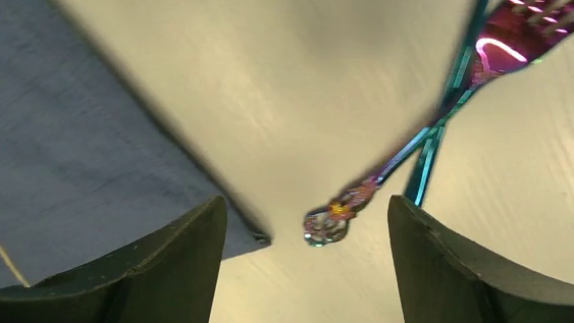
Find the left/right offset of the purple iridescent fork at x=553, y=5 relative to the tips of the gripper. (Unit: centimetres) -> Right: 8.5 cm.
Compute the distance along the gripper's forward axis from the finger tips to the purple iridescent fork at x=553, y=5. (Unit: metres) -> 0.043 m.
